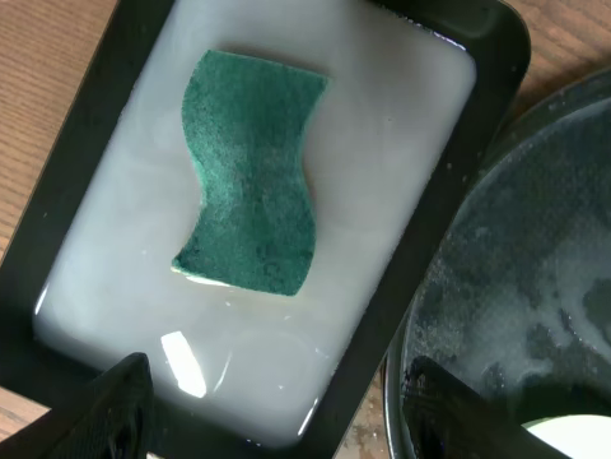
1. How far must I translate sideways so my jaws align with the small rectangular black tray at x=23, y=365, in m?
Left 0.133 m
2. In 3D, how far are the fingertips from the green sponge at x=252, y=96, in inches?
5.7 in
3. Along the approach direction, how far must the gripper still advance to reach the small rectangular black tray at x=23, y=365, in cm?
9.0 cm
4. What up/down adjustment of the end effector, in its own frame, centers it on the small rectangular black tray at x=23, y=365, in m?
Down 0.085 m
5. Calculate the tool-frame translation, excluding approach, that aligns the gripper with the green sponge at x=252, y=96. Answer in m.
Left 0.013 m / up 0.042 m
